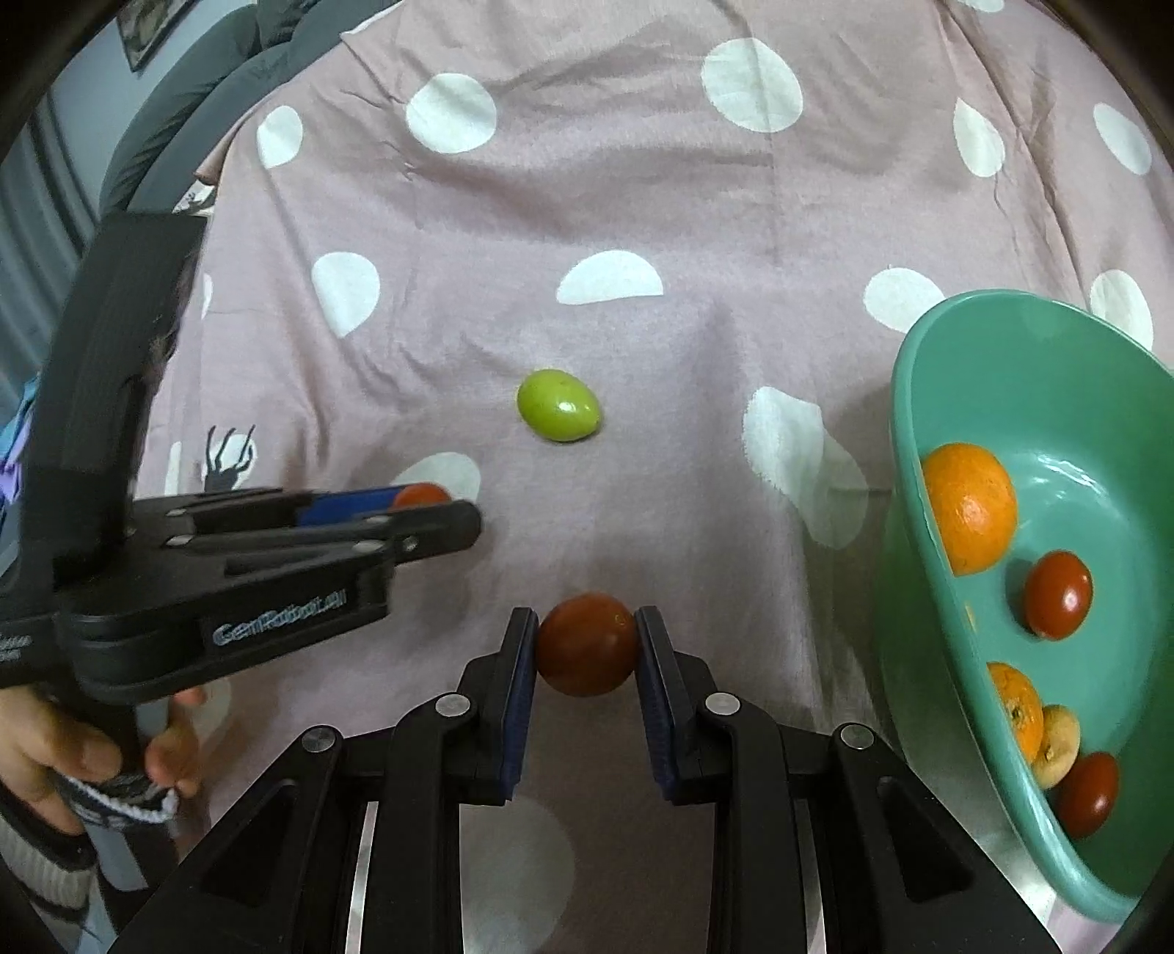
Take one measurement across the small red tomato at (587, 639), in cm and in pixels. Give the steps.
Real size: about 2.6 cm
Opposite edges: (587, 593), (587, 696)
Size in the image = 696 - 593 = 103 px
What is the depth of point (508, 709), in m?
0.080
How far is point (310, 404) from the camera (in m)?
0.268
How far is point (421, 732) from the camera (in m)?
0.069
